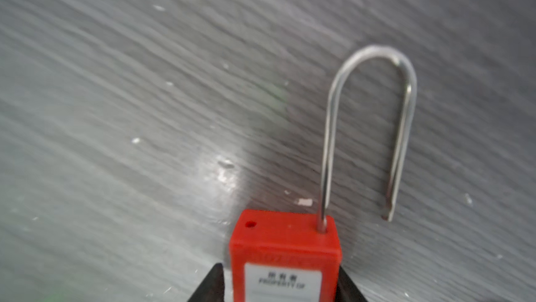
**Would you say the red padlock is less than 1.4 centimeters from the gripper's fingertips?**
no

